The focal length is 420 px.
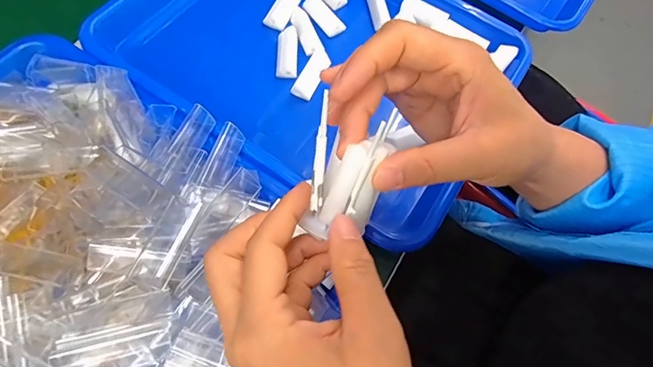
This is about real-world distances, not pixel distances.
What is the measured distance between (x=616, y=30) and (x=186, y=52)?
1.856 m

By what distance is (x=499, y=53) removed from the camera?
378mm

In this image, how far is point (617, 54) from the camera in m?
1.696

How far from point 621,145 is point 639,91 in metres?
1.948

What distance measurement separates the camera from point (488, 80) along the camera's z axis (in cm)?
19.9

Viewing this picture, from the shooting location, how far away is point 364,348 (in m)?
0.168

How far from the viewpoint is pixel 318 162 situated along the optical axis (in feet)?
0.691

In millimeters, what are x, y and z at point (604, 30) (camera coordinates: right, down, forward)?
(1127, -618, 1648)

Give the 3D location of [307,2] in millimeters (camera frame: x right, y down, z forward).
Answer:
(-19, -176, 400)

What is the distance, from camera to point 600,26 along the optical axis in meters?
1.627

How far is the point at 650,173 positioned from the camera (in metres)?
0.248

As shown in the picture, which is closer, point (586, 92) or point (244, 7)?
point (244, 7)

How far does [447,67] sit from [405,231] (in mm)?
134

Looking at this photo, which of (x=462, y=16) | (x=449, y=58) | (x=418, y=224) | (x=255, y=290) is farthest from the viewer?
(x=462, y=16)

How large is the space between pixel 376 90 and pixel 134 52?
0.840 ft

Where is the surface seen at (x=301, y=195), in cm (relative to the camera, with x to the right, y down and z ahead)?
(-1.2, 0.6, 20.7)

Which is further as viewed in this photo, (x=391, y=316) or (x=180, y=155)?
(x=180, y=155)

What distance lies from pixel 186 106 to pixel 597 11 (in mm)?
1841

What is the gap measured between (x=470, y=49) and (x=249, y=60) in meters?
0.250

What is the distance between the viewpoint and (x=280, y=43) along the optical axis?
1.218 ft

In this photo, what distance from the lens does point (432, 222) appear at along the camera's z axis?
0.301 metres

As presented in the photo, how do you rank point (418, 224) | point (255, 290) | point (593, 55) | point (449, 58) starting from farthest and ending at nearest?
point (593, 55), point (418, 224), point (449, 58), point (255, 290)

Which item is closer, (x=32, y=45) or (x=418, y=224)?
(x=418, y=224)
